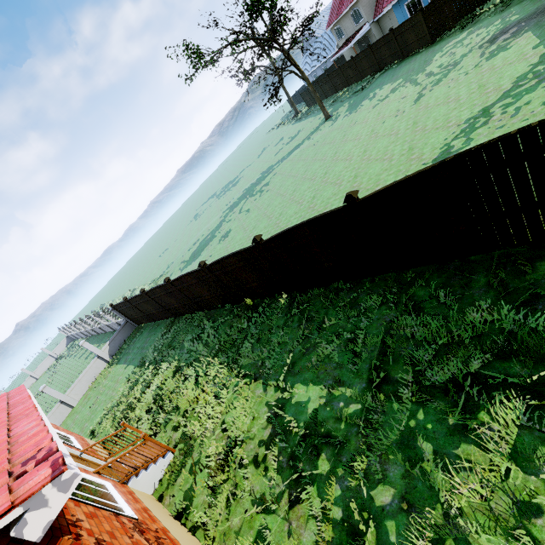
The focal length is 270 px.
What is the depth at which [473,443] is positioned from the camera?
3891 millimetres

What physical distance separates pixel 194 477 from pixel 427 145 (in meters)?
13.4

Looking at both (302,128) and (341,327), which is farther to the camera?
(302,128)

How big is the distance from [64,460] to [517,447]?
5.72 m

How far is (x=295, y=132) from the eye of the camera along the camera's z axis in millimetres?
36625

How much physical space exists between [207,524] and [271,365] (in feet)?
11.8

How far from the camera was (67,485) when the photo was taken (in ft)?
10.4

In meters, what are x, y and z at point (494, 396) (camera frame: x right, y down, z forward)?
(3.34, 1.86, 4.10)

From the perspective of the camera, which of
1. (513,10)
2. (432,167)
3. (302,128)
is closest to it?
(432,167)

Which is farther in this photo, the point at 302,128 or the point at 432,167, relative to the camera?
the point at 302,128

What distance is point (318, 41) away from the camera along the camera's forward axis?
2000 inches

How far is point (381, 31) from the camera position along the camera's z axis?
34.2 metres

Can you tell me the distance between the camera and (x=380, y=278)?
290 inches

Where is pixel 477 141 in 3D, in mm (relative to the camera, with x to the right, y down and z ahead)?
(6500, -4149, 8648)

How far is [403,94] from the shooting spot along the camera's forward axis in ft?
55.1

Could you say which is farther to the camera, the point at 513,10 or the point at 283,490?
the point at 513,10

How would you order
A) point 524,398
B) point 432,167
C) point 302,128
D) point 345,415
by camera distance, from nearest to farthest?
point 524,398, point 432,167, point 345,415, point 302,128

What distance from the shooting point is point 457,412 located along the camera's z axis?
4.18 metres

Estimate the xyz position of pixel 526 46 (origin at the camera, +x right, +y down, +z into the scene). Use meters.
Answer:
(10.04, -8.93, 10.76)

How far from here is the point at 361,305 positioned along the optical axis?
7.13 metres

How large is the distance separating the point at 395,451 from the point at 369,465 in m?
0.51

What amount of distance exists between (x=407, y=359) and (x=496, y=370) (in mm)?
1359

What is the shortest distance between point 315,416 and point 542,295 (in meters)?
4.68
